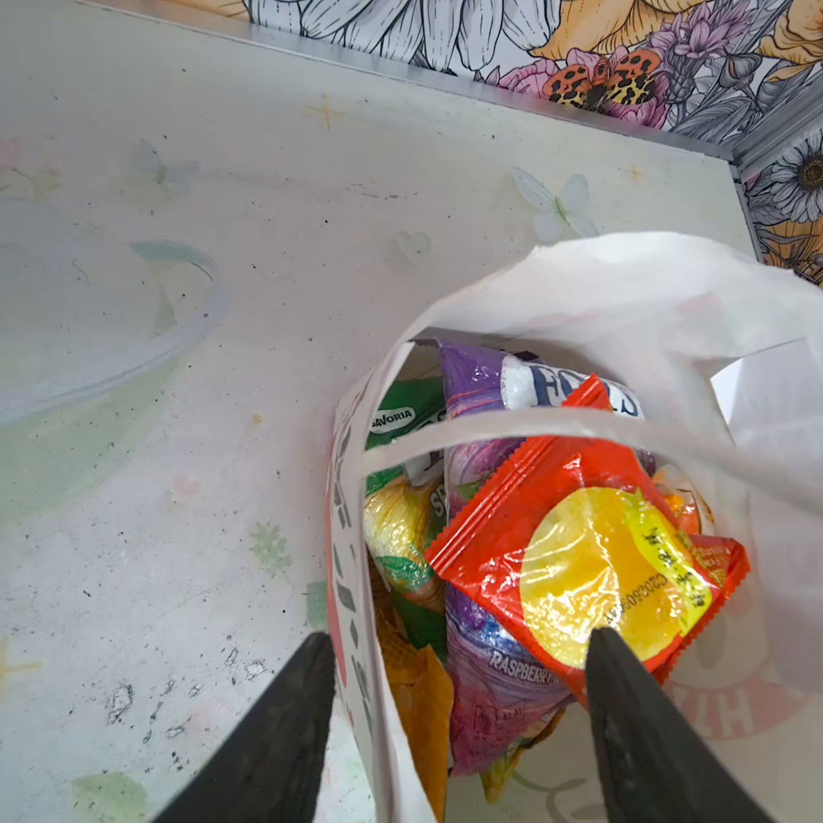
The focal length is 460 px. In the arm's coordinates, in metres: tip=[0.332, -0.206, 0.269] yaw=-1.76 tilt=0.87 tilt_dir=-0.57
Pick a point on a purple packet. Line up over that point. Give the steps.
Purple packet: at (510, 695)
Spot straight below the gripper: (307, 593)
Error right in the image ~ 0.050 m
Error up in the image ~ -0.024 m
Image right, in the arm's axes = (cos(yaw), sin(yaw)) = (cos(-1.76), sin(-1.76)) = (-0.188, -0.982)
Image up, in the arm's axes = (-sin(yaw), cos(yaw)) = (0.982, -0.188)
Move = error right * image right + error up * image up = 0.050 * (-0.188, -0.982) + (-0.024) * (0.982, -0.188) = (-0.033, -0.045) m
Target = tip + move = (0.332, -0.206) + (-0.033, -0.045) = (0.299, -0.251) m
Distance to move = sqrt((-0.033)**2 + (-0.045)**2) = 0.056 m
Lined up before the move (within 0.02 m)? 0.056 >= 0.02, so no
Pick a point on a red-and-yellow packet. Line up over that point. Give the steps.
Red-and-yellow packet: at (565, 546)
Spot straight below the gripper: (307, 593)
Error right in the image ~ 0.058 m
Error up in the image ~ 0.023 m
Image right, in the arm's axes = (cos(yaw), sin(yaw)) = (cos(-1.76), sin(-1.76)) = (-0.188, -0.982)
Image up, in the arm's axes = (-sin(yaw), cos(yaw)) = (0.982, -0.188)
Move = error right * image right + error up * image up = 0.058 * (-0.188, -0.982) + 0.023 * (0.982, -0.188) = (0.012, -0.061) m
Target = tip + move = (0.332, -0.206) + (0.012, -0.061) = (0.344, -0.267) m
Distance to move = sqrt(0.012**2 + (-0.061)**2) = 0.062 m
Lined up before the move (within 0.02 m)? 0.062 >= 0.02, so no
